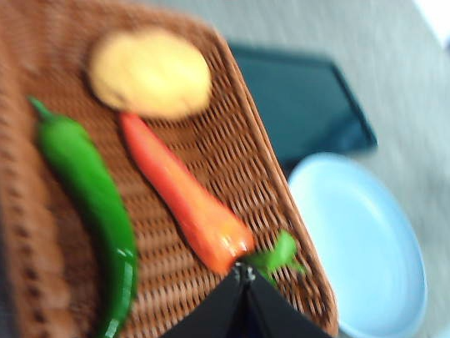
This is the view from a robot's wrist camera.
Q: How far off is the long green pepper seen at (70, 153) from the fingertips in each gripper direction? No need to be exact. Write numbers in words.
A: One hundred eleven millimetres left, fifteen millimetres up, one hundred thirty millimetres forward
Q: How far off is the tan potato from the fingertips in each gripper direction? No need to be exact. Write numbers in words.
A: Seventy millimetres left, sixty-one millimetres up, one hundred eighty-three millimetres forward
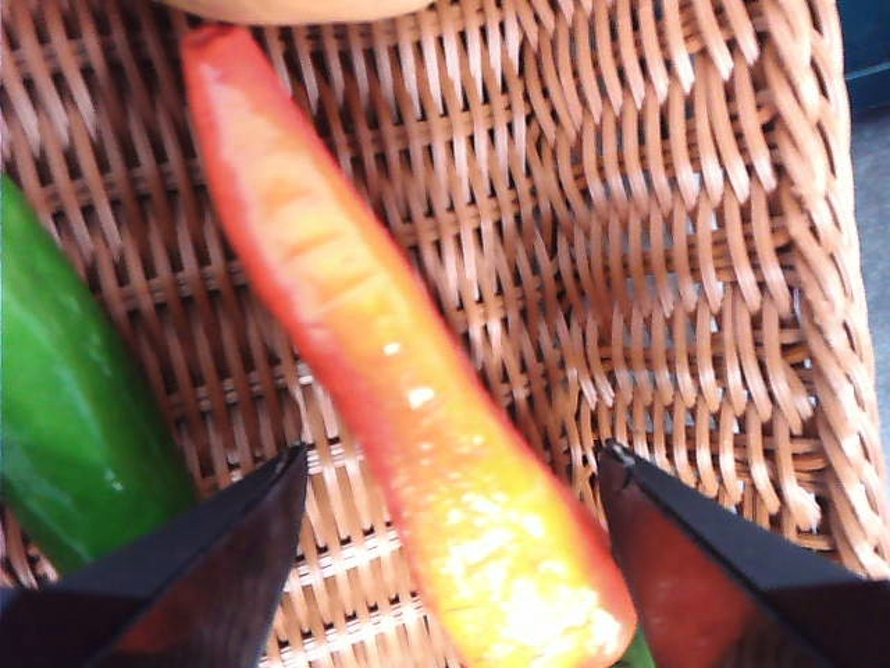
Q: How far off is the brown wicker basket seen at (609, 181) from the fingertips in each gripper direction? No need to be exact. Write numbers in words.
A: Thirty-three millimetres right, fifty-four millimetres up, thirty-nine millimetres forward
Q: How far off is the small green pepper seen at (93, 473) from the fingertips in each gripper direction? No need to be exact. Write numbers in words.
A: Sixty-one millimetres left, thirteen millimetres up, fifteen millimetres back
